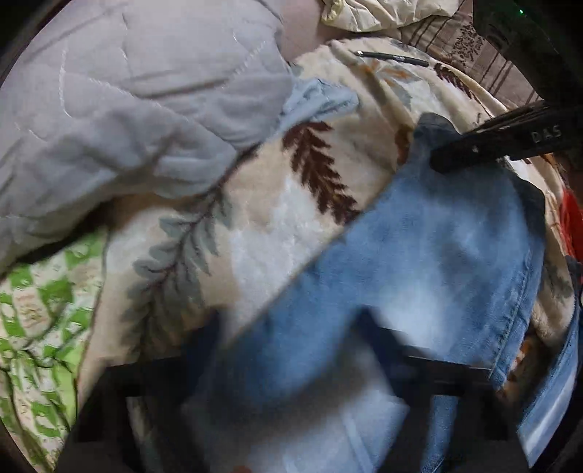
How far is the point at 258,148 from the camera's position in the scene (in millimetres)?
156

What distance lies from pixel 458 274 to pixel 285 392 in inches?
4.76

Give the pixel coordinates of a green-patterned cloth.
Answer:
(40,320)

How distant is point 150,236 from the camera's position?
15.1 cm

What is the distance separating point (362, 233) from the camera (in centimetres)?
13.4

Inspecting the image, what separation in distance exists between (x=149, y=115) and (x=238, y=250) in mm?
100

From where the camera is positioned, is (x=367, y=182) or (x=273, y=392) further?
(x=367, y=182)

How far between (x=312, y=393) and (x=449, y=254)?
11.4cm

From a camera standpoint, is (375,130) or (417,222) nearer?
(417,222)

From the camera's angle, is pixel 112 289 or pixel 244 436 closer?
pixel 244 436

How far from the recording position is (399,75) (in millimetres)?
215

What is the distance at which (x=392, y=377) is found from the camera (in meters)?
0.069

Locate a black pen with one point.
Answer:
(394,57)

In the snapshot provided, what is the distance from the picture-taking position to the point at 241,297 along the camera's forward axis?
0.134 metres

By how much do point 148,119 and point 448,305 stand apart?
0.196 meters

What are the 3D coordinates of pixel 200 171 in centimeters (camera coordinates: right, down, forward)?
(-5.7, -5.1, 12.9)

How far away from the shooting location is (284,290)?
134mm

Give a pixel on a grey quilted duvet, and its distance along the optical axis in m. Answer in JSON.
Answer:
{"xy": [128, 120], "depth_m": 0.078}

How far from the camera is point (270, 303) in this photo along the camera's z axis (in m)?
0.132

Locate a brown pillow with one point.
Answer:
(466,40)

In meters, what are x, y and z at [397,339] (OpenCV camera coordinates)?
(0.045, 0.037, 0.081)

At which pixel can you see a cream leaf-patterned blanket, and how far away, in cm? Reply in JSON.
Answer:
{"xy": [277, 218], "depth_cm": 14.7}
